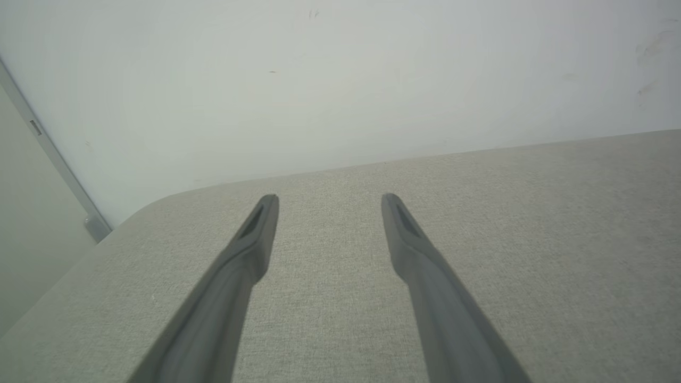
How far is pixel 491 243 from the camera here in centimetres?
24.5

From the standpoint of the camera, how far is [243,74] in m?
0.558

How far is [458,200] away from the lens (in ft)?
1.017

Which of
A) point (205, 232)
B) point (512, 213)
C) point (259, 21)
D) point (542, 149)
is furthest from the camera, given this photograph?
point (259, 21)

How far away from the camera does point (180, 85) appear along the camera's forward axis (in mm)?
570

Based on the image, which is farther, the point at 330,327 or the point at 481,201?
the point at 481,201

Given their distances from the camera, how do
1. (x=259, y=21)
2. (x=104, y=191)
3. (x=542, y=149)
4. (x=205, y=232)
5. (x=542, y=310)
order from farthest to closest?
(x=104, y=191)
(x=259, y=21)
(x=542, y=149)
(x=205, y=232)
(x=542, y=310)

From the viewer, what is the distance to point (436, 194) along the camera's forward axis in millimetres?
327

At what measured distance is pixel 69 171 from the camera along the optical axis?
0.683m

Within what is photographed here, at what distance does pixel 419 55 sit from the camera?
0.535 metres

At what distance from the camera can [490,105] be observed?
0.584 meters

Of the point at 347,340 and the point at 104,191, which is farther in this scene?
the point at 104,191

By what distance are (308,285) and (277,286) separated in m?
0.030

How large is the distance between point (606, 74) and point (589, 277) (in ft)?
2.010

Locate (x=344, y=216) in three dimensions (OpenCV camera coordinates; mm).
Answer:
(4, 41, 317)

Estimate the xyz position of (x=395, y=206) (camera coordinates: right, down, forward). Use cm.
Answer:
(2.0, 0.9, 9.5)

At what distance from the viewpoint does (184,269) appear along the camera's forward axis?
28.0 cm

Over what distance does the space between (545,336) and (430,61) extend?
1.705 feet

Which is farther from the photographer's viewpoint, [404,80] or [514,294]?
[404,80]

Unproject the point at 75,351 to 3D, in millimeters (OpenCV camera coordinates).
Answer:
(-239, 152, 213)

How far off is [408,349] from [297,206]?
8.75 inches

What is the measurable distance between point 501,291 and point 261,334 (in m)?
0.194

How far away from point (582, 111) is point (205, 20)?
86.3 centimetres
